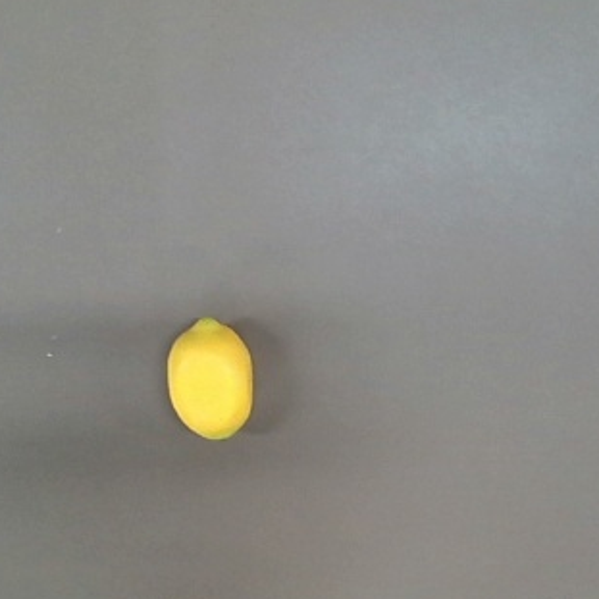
Query: The lemon — how wide is it in reality?
Result: About 6.0 cm across.
Query: what is distance of the lemon to the camera
Result: About 52.9 cm from the camera.
